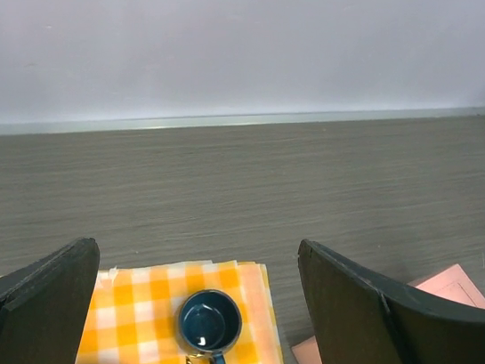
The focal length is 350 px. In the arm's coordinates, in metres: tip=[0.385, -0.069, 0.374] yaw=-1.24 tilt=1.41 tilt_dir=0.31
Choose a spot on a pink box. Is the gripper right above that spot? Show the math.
Pink box: at (450, 285)
Going straight down, the gripper lands at: (163, 353)
Error right in the image ≈ 0.358 m
Error up in the image ≈ 0.070 m
Image right, in the arm's axes = (cos(yaw), sin(yaw)) = (cos(-1.24), sin(-1.24)) = (0.325, -0.946)
Image up, in the arm's axes = (-sin(yaw), cos(yaw)) = (0.946, 0.325)
Move = error right × image right + error up × image up = 0.358 × (0.325, -0.946) + 0.070 × (0.946, 0.325) = (0.183, -0.316) m
New position = tip + move = (0.385, -0.069) + (0.183, -0.316) = (0.568, -0.385) m
Distance to move = √(0.183² + (-0.316)²) = 0.365 m
Lined up (within 0.02 m)? 0.365 ≥ 0.02, so no
